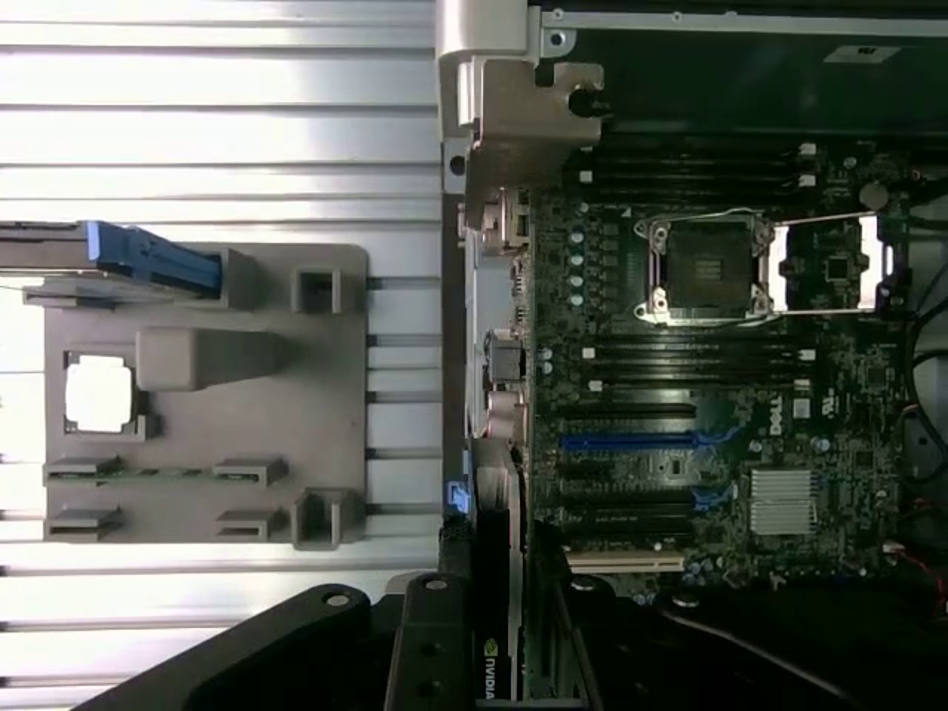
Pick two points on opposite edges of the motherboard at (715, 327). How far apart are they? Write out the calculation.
Physical size ≈ 30.4 cm
Opposite edges: (715, 141), (715, 584)
Size in the image = 584 - 141 = 443 px
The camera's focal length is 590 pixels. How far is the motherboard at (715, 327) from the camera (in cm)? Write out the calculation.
Distance = focal length × physical size / size in the image = 590 × 30.4 / 443 = 40.5 cm
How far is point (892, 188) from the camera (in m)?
0.397
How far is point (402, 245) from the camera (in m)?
0.409
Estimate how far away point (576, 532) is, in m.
0.400
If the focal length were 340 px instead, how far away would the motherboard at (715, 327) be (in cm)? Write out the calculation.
Distance = focal length × physical size / size in the image = 340 × 30.4 / 443 = 23.3 cm
